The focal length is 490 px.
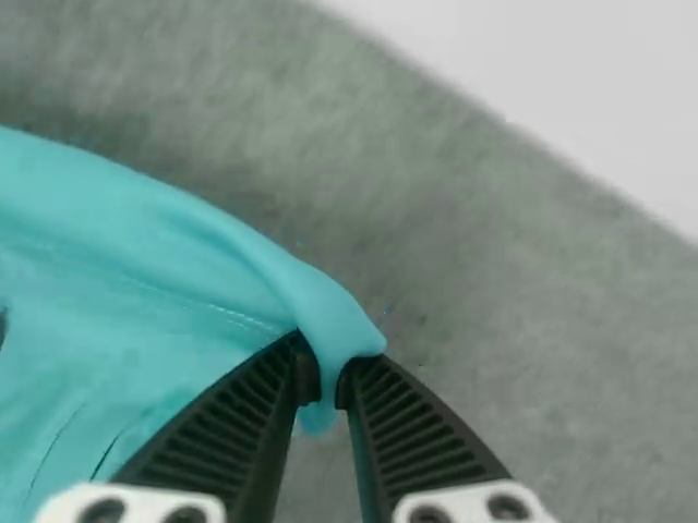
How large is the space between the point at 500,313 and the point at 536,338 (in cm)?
3.1

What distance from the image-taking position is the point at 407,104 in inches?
11.52

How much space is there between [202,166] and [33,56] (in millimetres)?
83

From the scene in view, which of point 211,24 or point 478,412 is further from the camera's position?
point 478,412

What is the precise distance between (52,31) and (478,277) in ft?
0.81

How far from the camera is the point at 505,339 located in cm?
29.7

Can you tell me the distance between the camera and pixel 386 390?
109 millimetres

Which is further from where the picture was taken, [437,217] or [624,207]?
[624,207]

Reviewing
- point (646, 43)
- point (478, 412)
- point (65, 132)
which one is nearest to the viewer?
point (65, 132)

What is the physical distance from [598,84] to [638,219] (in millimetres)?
137

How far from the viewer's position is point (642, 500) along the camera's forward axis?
0.33m

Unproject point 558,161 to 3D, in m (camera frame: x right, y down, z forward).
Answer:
(0.137, -0.069, 0.339)

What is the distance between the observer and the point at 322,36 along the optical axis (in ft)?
0.90

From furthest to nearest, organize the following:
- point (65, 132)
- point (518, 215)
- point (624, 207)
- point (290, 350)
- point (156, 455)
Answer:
point (624, 207), point (518, 215), point (65, 132), point (290, 350), point (156, 455)

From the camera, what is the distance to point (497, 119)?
12.65 inches

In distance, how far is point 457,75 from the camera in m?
0.30

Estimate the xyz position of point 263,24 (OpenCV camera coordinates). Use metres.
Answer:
(-0.051, -0.126, 0.262)

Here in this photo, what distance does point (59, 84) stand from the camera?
0.22 m

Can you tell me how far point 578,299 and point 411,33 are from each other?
199 millimetres

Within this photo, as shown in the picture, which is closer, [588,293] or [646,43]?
[646,43]

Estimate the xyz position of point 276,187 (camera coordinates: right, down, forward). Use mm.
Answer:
(-42, -38, 250)

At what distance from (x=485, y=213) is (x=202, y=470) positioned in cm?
25.5

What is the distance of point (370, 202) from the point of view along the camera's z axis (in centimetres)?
27.2
